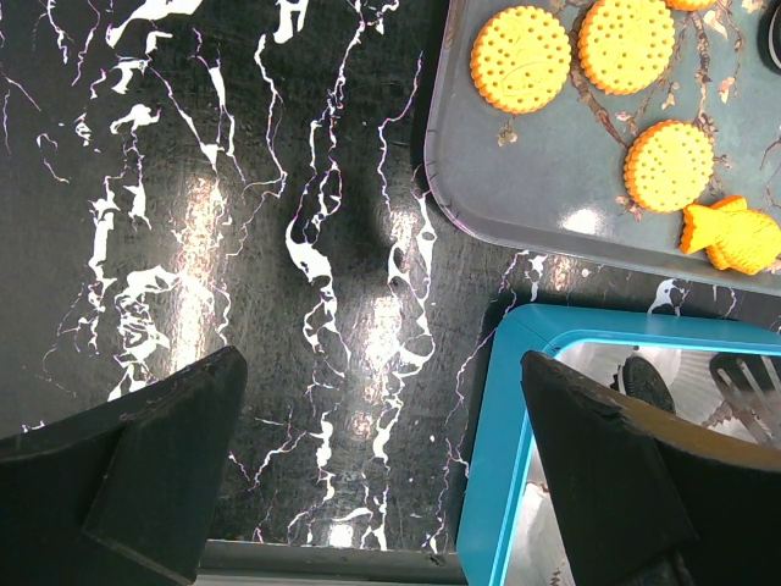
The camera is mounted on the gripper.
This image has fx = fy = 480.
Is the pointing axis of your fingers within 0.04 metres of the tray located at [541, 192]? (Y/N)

N

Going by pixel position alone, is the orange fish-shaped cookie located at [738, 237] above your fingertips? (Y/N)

Y.

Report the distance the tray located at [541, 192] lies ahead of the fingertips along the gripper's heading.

Close to 12.6 centimetres.

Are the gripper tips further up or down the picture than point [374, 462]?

The gripper tips are further up in the picture.

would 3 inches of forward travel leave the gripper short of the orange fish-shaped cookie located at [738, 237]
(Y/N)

Y

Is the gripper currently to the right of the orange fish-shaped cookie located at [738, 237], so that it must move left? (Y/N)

N

